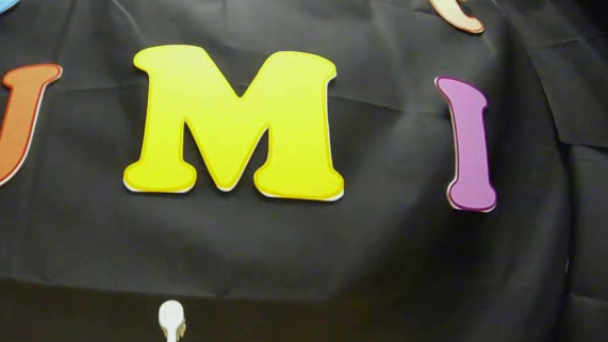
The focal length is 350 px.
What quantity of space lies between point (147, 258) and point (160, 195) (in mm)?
105

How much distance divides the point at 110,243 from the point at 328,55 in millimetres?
553

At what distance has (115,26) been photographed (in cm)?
53.4

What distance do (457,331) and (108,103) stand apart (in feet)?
2.570

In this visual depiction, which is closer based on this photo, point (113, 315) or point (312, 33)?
point (113, 315)

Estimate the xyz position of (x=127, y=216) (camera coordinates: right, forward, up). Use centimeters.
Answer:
(-24.5, 42.4, -6.7)

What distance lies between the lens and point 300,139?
0.556m

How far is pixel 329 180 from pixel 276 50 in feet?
0.958

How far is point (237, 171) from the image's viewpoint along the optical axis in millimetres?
501

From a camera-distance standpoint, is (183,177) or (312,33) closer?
(183,177)

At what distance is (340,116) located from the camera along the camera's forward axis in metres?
0.601

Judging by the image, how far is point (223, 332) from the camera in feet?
1.388

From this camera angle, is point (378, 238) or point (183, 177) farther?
point (378, 238)

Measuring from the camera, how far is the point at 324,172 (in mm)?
549

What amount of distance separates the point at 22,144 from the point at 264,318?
492 mm

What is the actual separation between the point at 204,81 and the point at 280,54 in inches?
6.38

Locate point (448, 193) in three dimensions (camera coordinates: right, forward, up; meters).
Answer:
(0.284, 0.621, -0.028)

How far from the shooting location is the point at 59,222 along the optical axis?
384 mm

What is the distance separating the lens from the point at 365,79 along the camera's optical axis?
25.95 inches

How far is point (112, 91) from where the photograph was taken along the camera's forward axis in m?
0.487

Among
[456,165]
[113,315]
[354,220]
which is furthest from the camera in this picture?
[456,165]

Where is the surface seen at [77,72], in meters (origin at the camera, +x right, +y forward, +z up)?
(-0.360, 0.480, 0.221)

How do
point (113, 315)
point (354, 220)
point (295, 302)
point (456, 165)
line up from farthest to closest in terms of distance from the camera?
point (456, 165)
point (354, 220)
point (295, 302)
point (113, 315)
